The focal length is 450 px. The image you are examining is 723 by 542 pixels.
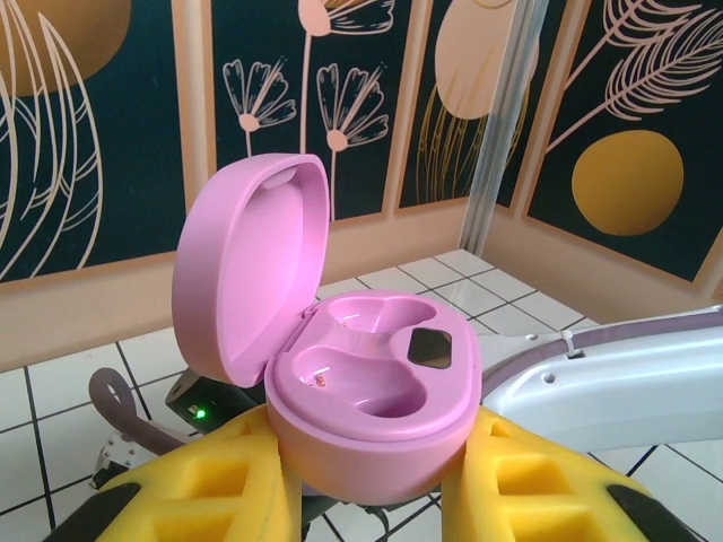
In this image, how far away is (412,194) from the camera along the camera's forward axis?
845mm

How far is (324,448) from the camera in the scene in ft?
0.23

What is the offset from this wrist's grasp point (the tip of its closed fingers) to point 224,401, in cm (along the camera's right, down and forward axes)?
(-7.3, 3.4, 14.4)

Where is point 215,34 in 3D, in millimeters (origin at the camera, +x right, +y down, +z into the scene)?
(-167, -277, 514)

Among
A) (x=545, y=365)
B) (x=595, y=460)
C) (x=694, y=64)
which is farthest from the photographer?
(x=694, y=64)

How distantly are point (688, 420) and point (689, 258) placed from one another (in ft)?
2.05

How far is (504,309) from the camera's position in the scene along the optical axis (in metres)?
0.78

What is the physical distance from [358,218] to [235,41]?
0.34m

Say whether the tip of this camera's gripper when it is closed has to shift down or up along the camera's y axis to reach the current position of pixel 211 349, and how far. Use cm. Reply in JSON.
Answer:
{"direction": "up", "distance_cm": 2.2}

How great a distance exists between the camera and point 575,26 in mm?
760

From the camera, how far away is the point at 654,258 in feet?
2.44

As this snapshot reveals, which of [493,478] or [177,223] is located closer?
[493,478]

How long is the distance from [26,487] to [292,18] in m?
0.58

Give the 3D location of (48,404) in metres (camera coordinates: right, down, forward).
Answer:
(-0.343, 0.145, 0.487)

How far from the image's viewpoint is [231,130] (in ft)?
1.88

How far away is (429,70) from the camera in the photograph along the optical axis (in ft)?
2.43

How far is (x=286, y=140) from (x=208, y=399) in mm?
470

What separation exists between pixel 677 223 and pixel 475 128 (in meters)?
0.39

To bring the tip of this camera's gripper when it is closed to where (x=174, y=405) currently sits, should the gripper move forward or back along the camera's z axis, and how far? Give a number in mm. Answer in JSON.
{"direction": "forward", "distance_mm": 150}

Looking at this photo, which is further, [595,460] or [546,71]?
[546,71]

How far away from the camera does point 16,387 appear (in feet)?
1.65

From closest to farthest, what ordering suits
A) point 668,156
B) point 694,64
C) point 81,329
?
1. point 81,329
2. point 694,64
3. point 668,156

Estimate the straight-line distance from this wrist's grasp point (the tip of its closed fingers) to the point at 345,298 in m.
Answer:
0.03

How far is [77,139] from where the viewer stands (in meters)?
0.47

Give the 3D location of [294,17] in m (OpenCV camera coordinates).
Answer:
(-0.082, -0.324, 0.561)

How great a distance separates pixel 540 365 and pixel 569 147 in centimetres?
71.9

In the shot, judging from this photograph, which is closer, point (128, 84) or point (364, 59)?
point (128, 84)
